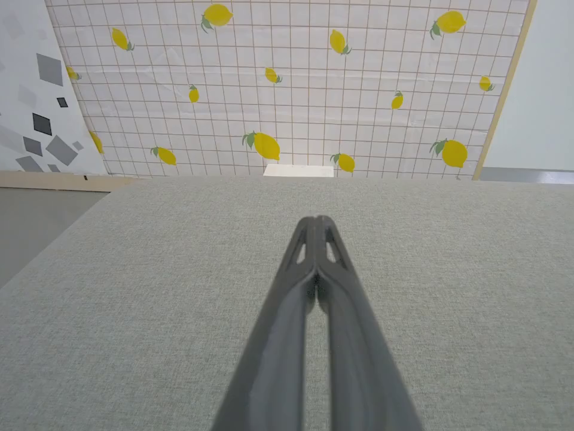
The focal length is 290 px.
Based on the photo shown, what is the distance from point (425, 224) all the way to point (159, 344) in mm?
277

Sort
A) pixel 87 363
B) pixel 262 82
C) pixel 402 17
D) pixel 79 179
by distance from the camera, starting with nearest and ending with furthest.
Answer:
pixel 87 363 < pixel 402 17 < pixel 262 82 < pixel 79 179

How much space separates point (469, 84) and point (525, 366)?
0.806 metres

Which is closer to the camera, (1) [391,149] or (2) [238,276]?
(2) [238,276]

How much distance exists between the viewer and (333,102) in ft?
2.724

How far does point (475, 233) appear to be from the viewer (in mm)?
303

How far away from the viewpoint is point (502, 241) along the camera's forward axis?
290 mm

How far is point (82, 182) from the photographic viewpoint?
1.090m

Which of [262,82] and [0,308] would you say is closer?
[0,308]

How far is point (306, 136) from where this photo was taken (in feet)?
2.945

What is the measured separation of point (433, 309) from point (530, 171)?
3.903 ft

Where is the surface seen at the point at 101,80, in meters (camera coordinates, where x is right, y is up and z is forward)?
(-0.543, 0.395, 0.862)

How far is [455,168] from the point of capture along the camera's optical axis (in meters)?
0.896

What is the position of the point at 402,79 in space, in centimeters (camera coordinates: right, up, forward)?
(31.4, 37.3, 77.3)

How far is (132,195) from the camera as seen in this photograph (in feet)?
1.399

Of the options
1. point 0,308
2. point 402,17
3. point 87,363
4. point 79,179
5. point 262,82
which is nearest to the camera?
point 87,363

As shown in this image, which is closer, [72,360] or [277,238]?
[72,360]

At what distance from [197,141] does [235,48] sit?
0.307m

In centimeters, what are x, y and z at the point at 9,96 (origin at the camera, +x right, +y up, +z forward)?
(-86.8, 37.2, 91.3)

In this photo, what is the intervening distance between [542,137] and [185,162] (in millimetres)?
1265

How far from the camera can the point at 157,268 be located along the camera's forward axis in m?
0.290

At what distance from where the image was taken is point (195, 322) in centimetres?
23.7

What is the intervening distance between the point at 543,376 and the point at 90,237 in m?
0.436
